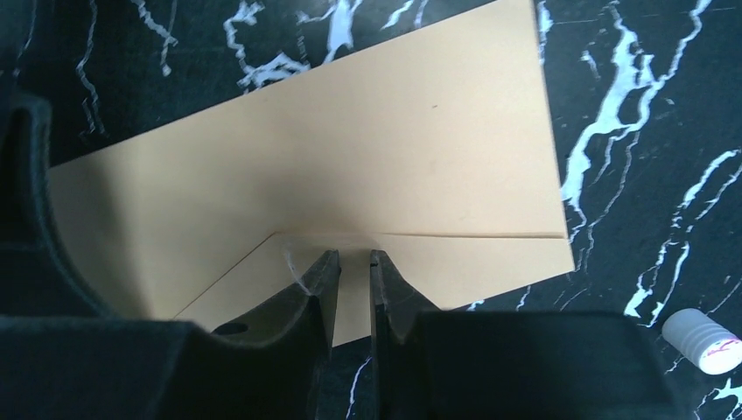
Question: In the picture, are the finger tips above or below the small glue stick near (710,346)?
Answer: Above

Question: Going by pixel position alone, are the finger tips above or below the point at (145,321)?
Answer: Above

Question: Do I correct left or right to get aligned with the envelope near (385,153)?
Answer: Right

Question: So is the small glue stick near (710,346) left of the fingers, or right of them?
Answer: Right

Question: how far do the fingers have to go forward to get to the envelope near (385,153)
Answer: 22 millimeters

